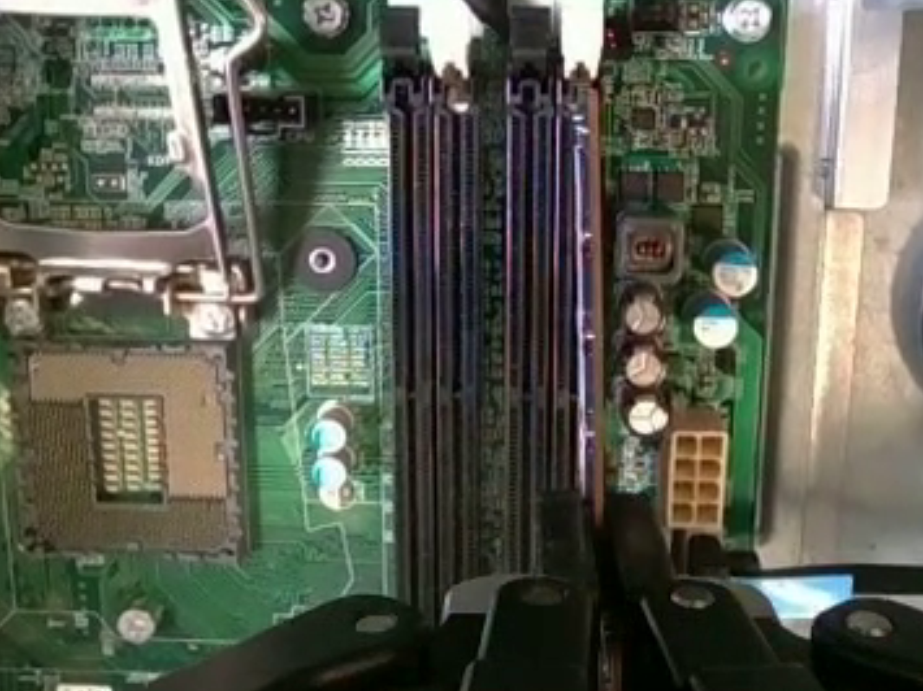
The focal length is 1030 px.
A tray lid slides in from the camera's right side. Which is hidden first: the open processor socket or the ram?
a: the open processor socket b: the ram
Answer: b
Suppose a robot must pull the open processor socket, not push it, so it lines up with the image centre. Which side of the open processor socket should the gripper hold, left or right?
a: left b: right
Answer: b
To tow the green motherboard seen at (6, 128) toward the nearer side edge of the picture, do you pull it right?
a: yes b: no
Answer: b
